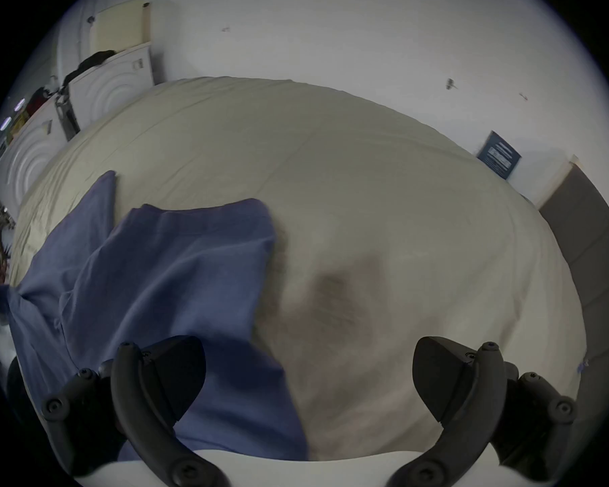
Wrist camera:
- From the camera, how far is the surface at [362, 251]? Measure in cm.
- About 14.1 centimeters from the camera.
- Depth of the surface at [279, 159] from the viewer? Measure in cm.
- The surface at [279, 159] sits about 19.9 centimeters away.
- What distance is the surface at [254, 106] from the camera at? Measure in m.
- 0.316 meters.
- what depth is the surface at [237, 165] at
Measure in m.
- Approximately 0.187 meters.
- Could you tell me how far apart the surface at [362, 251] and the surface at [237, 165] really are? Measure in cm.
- Close to 15.3 centimeters.
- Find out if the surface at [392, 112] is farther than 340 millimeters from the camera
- yes
